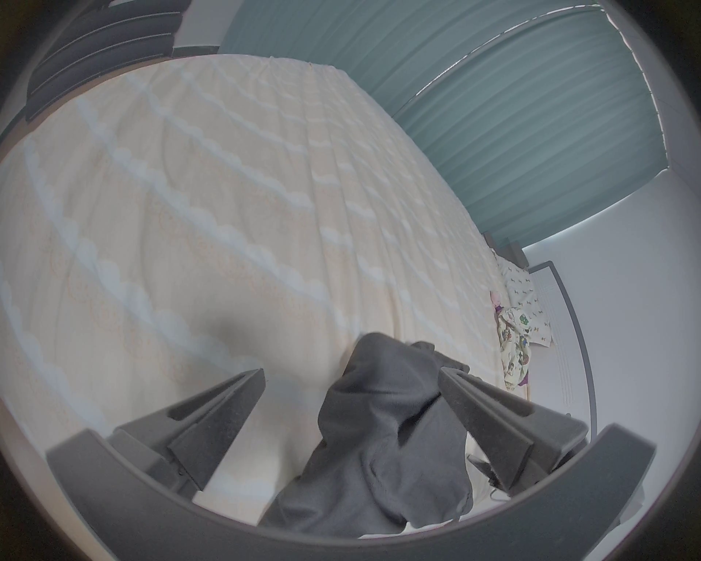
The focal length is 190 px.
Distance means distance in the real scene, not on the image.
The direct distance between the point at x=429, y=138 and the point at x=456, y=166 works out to 29.6 cm.
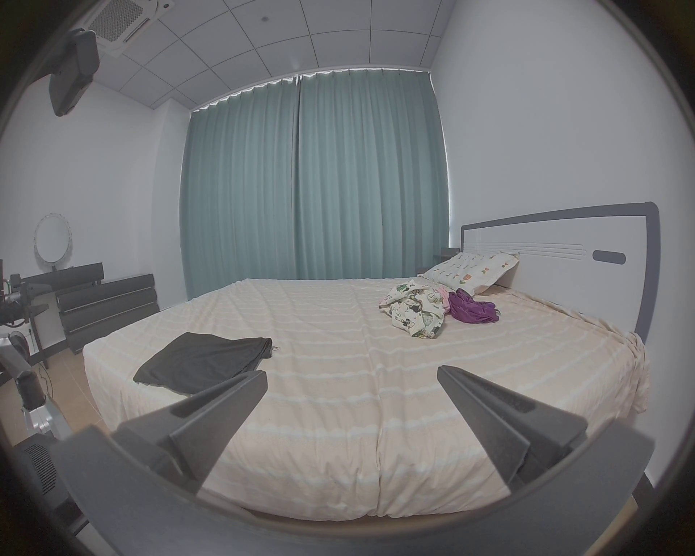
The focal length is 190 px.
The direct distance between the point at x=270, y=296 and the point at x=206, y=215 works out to 180.5 cm.
